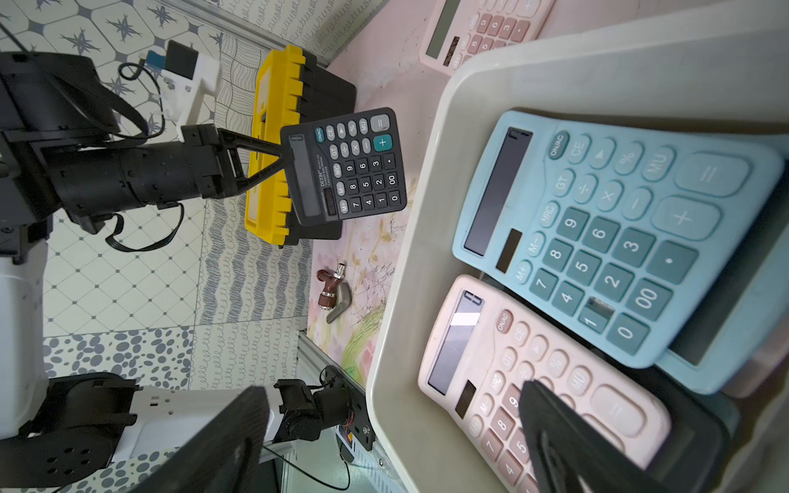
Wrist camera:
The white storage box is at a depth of 12 centimeters.
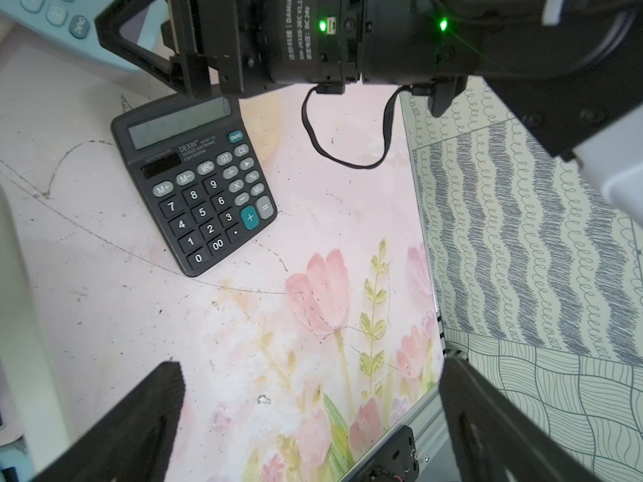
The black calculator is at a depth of 28 centimeters.
